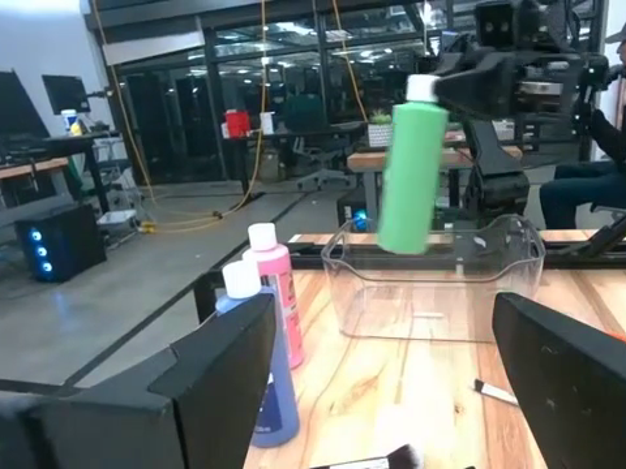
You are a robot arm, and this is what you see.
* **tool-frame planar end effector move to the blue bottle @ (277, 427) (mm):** left 77, down 220
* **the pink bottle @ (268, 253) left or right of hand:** left
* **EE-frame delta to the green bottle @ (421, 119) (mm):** right 49, up 27, forward 292
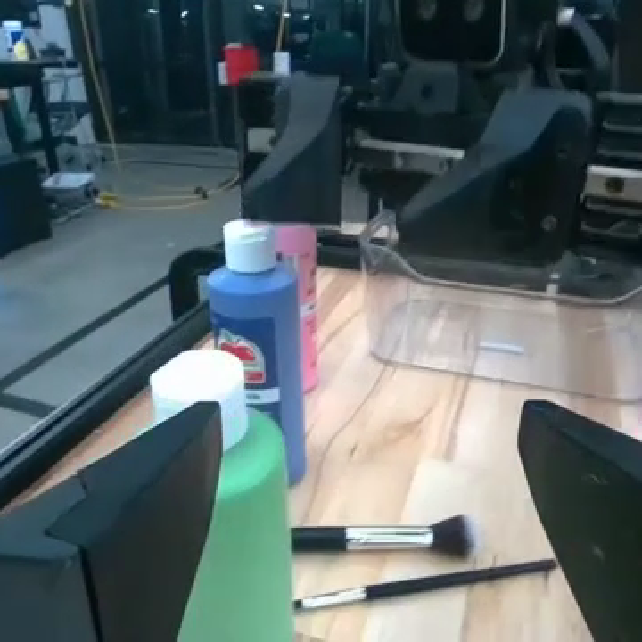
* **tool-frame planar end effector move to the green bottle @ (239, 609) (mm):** left 39, down 94
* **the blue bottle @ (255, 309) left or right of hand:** left
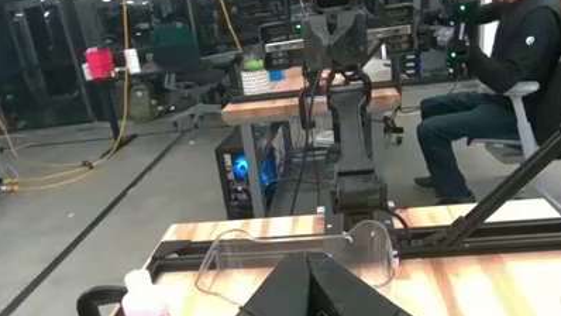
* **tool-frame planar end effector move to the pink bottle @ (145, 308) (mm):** left 149, down 237
